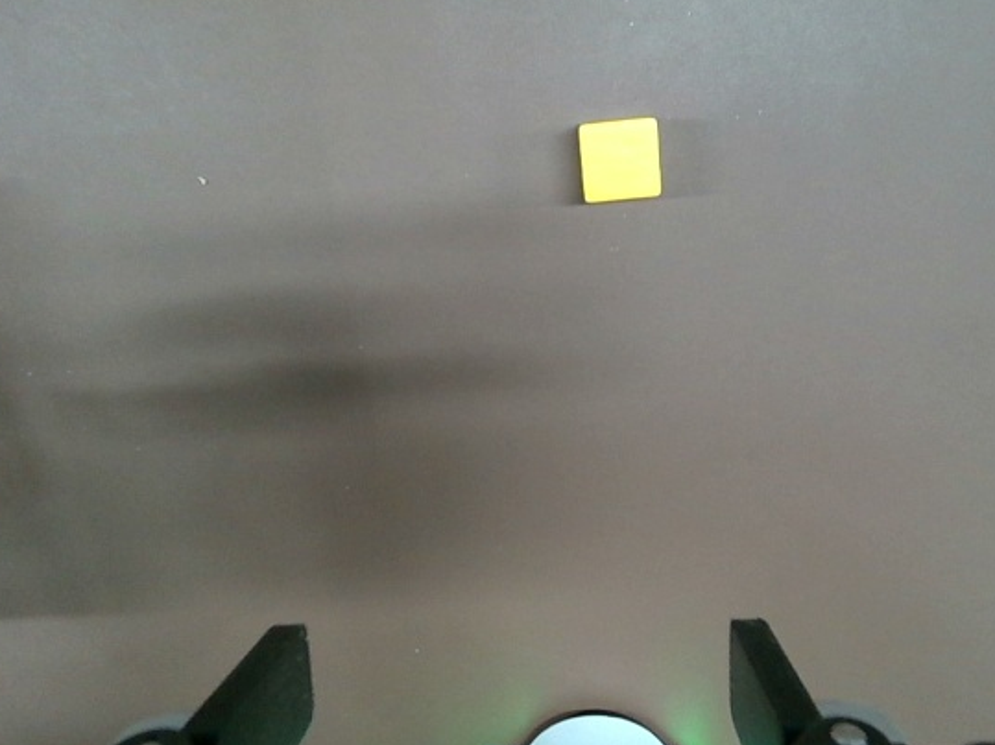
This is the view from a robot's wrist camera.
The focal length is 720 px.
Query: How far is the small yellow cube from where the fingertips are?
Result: 371 mm.
